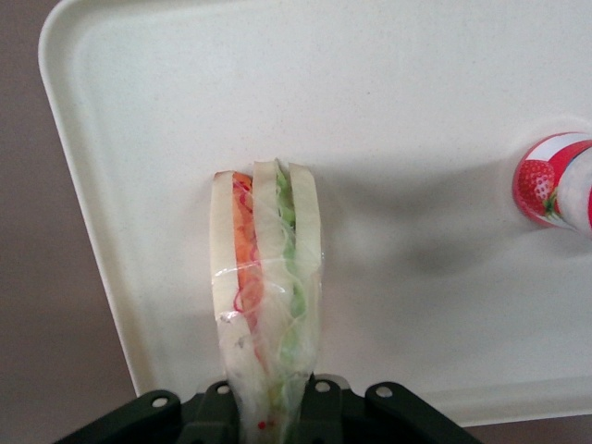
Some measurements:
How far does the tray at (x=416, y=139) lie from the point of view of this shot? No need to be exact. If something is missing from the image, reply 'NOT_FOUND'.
~19 cm

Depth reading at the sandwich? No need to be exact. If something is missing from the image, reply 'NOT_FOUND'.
~13 cm

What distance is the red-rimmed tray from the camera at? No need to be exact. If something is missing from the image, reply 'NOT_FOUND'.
NOT_FOUND

